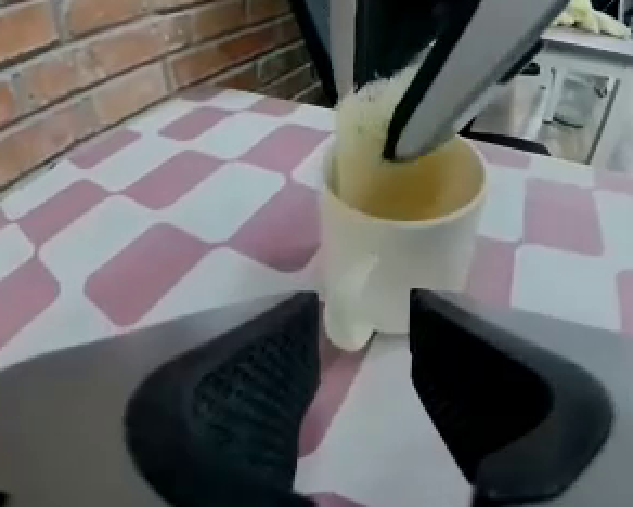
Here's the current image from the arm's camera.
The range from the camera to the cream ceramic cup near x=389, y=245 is 134 mm.
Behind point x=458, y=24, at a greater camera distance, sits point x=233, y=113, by 315 mm.
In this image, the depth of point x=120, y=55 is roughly 347 mm.
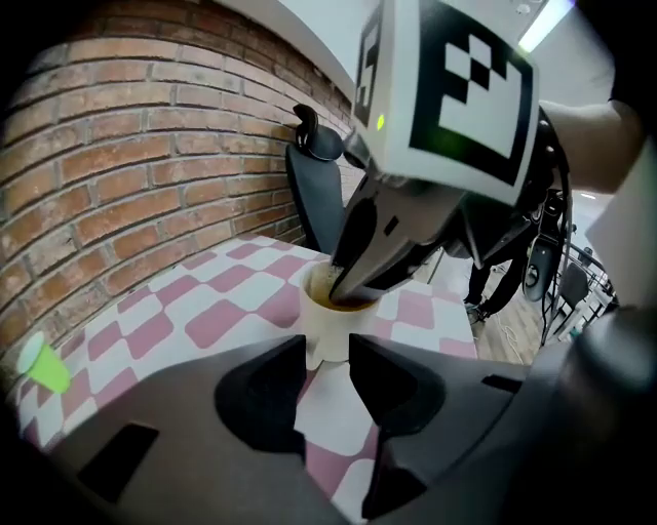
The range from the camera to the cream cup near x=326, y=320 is 127 mm.
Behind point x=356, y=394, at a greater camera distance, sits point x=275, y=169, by 377 mm.
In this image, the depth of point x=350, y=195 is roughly 1351 mm.
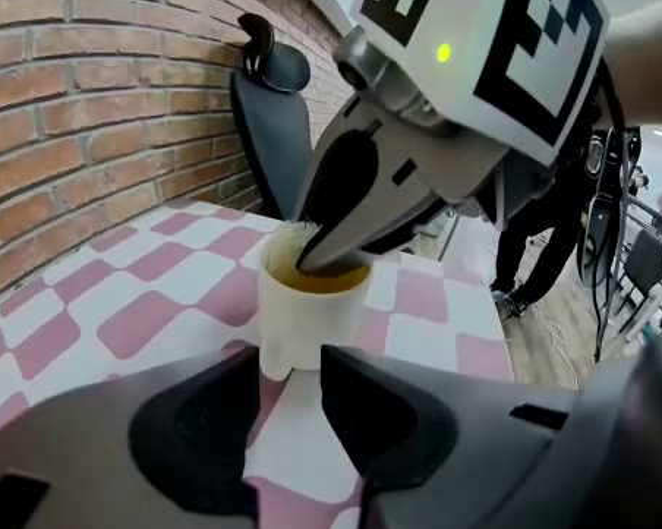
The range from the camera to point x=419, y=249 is 2079 mm.
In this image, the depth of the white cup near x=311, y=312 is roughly 135 mm.
